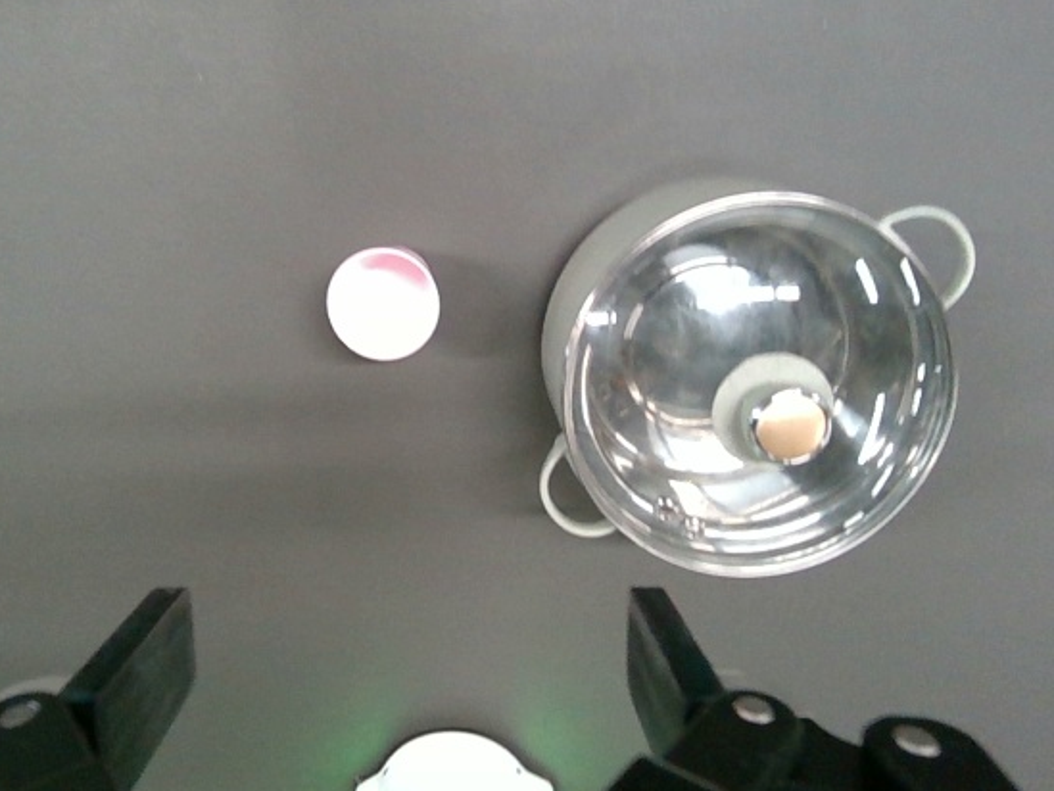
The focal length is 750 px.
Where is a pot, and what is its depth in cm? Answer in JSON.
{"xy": [749, 373], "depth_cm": 42.1}
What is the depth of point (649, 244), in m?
0.44
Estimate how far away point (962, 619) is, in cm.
64.2
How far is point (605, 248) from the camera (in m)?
0.49
